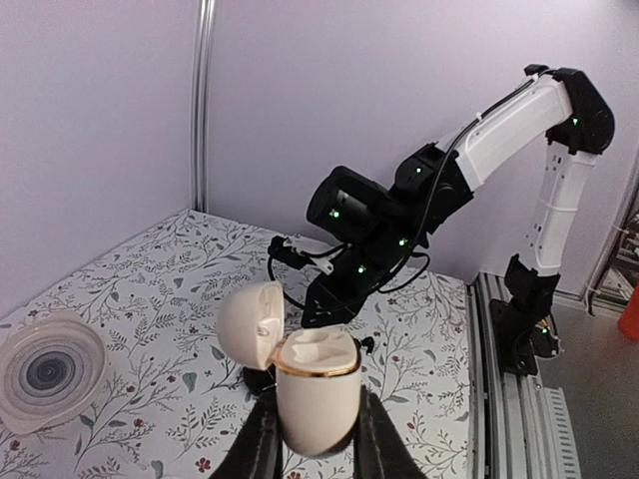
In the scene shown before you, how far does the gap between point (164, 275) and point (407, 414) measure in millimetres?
466

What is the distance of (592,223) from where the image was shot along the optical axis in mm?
578

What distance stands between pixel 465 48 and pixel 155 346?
742 mm

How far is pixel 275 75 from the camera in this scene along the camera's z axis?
0.698m

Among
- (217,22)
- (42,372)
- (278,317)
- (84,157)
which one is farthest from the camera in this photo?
(217,22)

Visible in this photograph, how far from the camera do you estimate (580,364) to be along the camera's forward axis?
0.448 metres

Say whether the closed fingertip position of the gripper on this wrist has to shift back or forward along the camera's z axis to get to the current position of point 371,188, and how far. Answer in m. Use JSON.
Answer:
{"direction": "forward", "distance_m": 0.252}

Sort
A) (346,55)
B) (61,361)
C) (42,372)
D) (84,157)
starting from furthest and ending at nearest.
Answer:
(346,55) → (84,157) → (61,361) → (42,372)

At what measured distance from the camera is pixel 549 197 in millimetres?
399

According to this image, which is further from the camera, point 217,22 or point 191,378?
point 217,22

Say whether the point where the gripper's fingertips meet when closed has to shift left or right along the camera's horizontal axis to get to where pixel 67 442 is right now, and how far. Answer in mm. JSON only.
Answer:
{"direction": "left", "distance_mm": 278}

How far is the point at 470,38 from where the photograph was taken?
537 mm

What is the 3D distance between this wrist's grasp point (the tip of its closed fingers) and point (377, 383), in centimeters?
36.6

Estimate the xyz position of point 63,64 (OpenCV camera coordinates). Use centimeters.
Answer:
(-41.5, -28.0, 40.3)

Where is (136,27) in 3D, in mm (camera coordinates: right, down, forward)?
(-352, -406, 516)

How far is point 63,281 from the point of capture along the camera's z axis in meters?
0.505

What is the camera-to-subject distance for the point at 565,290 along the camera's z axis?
0.655 metres

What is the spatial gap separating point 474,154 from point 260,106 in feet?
1.794

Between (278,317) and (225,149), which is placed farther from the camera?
(225,149)

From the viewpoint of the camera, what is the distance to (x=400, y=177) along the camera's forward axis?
38.0cm

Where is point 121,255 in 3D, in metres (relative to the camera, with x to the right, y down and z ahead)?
(-0.394, 0.042, 0.612)

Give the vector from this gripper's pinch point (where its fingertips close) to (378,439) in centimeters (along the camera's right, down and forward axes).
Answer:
(1.4, -0.4, -2.4)

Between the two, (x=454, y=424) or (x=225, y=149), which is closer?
(x=454, y=424)

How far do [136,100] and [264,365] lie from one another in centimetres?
69.3

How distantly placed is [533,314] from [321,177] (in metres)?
0.517

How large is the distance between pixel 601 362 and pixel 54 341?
913 mm

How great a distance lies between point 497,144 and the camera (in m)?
0.333
